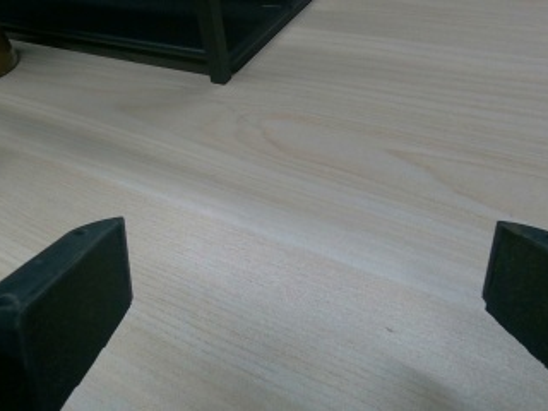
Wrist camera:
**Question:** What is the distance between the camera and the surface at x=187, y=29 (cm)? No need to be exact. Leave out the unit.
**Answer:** 34

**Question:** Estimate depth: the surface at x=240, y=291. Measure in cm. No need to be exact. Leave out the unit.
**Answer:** 17

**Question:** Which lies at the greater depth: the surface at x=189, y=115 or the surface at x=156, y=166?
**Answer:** surface at x=189, y=115

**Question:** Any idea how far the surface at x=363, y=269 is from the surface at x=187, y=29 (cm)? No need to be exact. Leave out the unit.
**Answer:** 28

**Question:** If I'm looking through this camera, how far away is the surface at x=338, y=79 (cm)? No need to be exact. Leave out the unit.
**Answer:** 29

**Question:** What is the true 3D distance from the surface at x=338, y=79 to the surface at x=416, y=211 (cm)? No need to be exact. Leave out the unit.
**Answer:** 14

